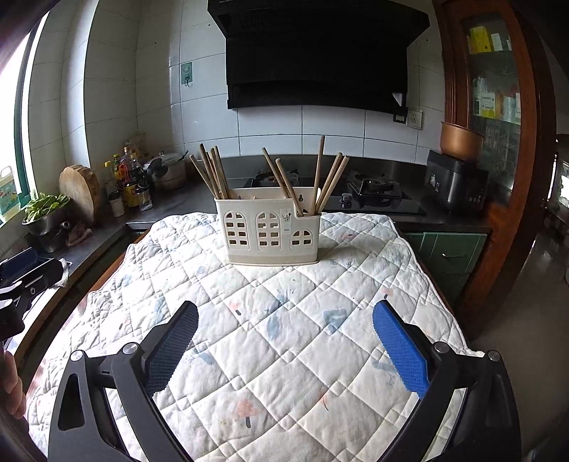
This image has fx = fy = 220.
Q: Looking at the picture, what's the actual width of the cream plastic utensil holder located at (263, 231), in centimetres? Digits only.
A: 18.5
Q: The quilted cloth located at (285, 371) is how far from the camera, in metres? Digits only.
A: 0.249
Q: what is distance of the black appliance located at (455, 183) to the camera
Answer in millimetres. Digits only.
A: 658
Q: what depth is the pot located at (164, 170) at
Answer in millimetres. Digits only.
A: 907
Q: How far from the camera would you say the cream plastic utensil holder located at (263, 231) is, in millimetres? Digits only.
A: 407
